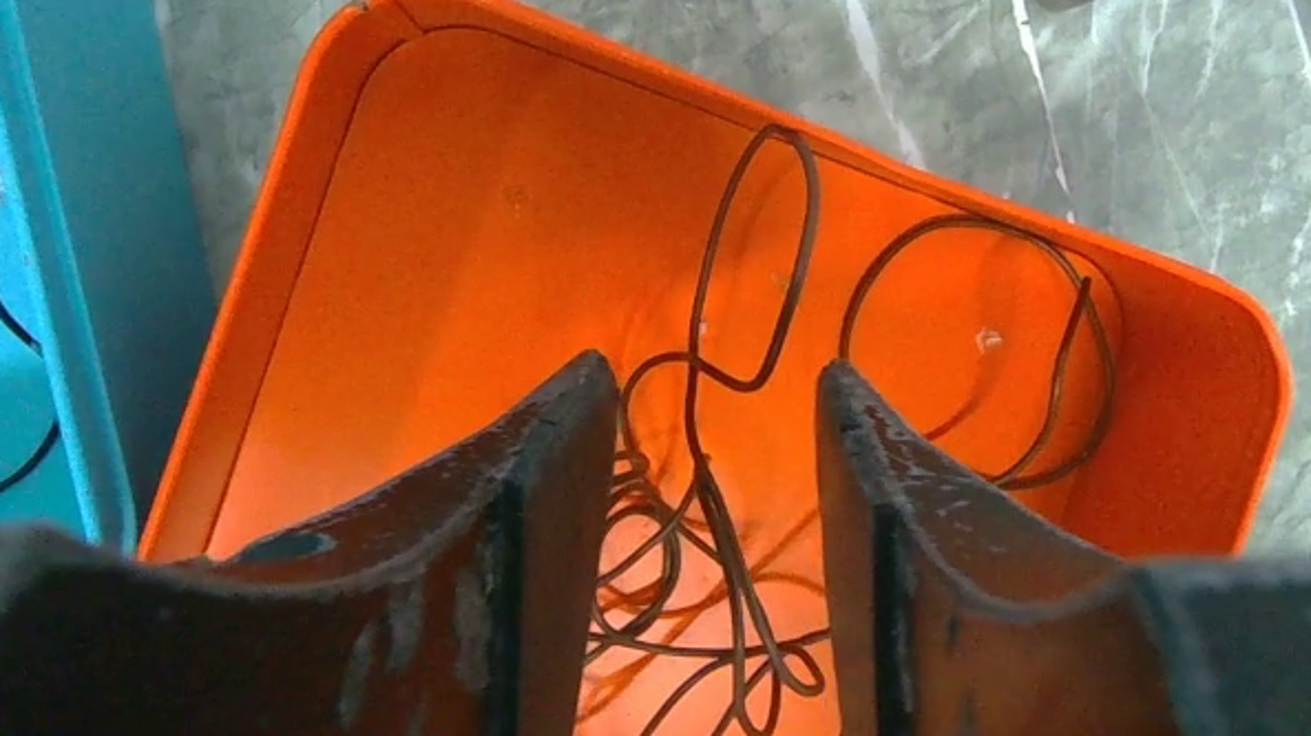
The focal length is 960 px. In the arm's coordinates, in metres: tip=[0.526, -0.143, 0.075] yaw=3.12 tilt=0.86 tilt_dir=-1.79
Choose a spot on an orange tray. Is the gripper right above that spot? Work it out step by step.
Orange tray: pixel (505, 158)
Going straight down, the gripper lands at: (665, 322)
Gap right in the image ≈ -0.034 m
Gap up in the image ≈ 0.035 m
Image right, in the arm's axes = (cos(yaw), sin(yaw)) = (cos(3.12), sin(3.12)) = (-1.000, 0.022)
Image up, in the arm's axes = (-sin(yaw), cos(yaw)) = (-0.022, -1.000)
Move = gap right · image right + gap up · image up = -0.034 · (-1.000, 0.022) + 0.035 · (-0.022, -1.000) = (0.033, -0.036) m
Goal = tip + move = (0.526, -0.143) + (0.033, -0.036) = (0.559, -0.179) m
Length of the move = √(0.033² + (-0.036)²) = 0.049 m
Lined up (within 0.02 m)? 0.049 ≥ 0.02, so no
